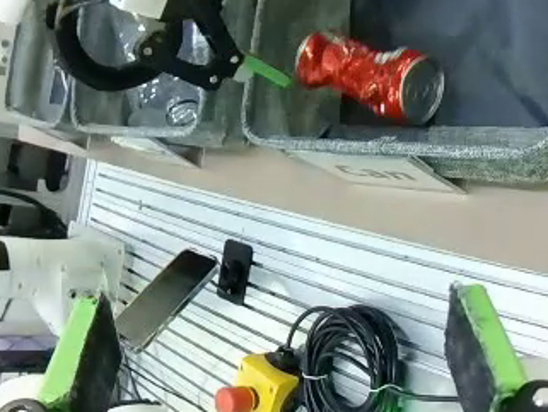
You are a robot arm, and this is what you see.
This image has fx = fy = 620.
From the image, the width of the red can is estimated at 0.046m.
The range from the camera to the yellow stop button is 0.701m.
The yellow stop button at column 262, row 385 and the red can at column 371, row 74 sit about 0.423m from each other.
Lengthwise, the red can comes in at around 0.121m.
